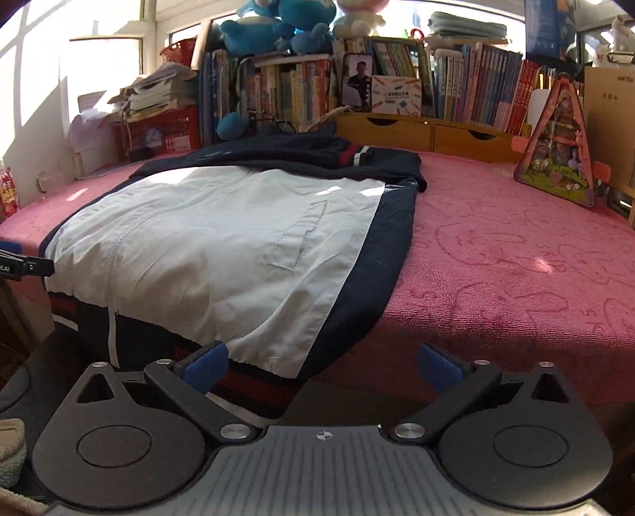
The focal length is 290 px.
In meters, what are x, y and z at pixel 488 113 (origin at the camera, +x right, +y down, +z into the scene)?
(0.406, -0.395, 0.579)

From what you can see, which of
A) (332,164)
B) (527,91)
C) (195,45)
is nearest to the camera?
(332,164)

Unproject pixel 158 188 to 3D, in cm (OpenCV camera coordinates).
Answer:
(-22.1, -11.3, 34.1)

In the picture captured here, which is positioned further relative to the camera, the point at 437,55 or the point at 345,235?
the point at 437,55

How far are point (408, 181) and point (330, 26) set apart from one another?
2.052 feet

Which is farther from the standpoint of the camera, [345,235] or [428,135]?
[428,135]

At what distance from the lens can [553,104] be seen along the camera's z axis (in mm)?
352

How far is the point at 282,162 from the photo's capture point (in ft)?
1.367

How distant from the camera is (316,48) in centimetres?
61.0

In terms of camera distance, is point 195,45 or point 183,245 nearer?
point 183,245

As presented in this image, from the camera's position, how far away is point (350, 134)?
0.658m

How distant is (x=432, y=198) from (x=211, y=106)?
2.198ft

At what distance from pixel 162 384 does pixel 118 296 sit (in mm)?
171

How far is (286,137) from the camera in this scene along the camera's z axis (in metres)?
0.503

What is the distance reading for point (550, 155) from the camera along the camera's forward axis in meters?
0.413

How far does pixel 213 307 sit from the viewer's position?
17.5 cm

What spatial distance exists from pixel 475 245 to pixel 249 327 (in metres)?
0.197

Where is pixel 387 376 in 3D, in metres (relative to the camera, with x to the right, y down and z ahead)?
(0.037, 0.060, 0.163)

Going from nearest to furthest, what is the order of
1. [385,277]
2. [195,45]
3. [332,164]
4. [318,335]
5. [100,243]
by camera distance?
[318,335]
[385,277]
[100,243]
[332,164]
[195,45]

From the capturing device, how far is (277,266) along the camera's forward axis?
19.1 cm

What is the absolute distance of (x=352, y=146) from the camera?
0.484 m

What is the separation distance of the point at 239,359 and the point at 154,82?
0.898 m

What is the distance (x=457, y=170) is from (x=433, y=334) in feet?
1.505
